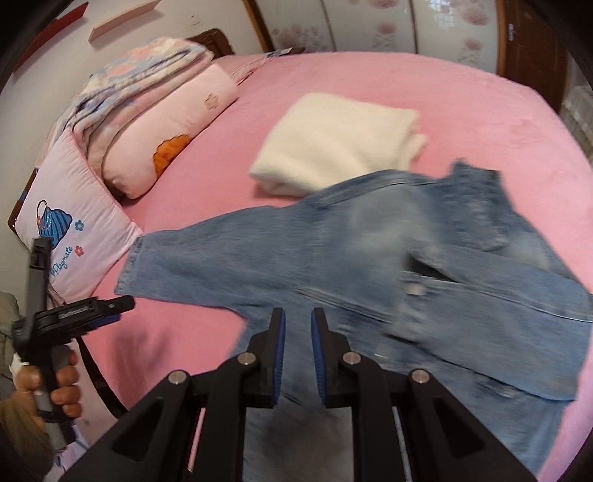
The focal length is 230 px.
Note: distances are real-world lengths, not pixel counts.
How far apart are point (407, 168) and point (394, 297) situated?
23.1 centimetres

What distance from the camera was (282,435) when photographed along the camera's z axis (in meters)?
0.211

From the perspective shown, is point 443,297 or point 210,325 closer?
point 443,297

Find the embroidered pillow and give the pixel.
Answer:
[70,237]

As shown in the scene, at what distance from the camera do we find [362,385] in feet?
0.212

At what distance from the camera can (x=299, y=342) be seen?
26.4 centimetres

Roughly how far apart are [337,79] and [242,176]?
0.604m

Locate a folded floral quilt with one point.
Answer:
(148, 71)

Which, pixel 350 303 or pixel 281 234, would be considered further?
pixel 281 234

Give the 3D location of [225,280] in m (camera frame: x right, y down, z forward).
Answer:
(-0.105, 0.038, 0.322)

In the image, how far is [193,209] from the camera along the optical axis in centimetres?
46.0

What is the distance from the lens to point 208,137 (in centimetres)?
64.1

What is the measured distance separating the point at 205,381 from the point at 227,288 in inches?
10.19

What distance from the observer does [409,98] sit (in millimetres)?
496

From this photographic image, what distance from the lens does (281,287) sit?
0.989 ft

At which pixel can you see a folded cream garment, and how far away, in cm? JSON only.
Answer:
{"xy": [337, 145], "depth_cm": 36.4}

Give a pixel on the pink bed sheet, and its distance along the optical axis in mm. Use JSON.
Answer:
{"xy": [426, 96], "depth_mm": 488}

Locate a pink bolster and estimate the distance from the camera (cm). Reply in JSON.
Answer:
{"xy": [167, 137], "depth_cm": 56.0}

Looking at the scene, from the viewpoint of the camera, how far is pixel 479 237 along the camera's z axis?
26.1cm

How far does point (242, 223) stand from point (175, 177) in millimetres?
361

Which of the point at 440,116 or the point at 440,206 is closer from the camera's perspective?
the point at 440,206

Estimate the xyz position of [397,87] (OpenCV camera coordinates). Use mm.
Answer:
(335, -557, 546)
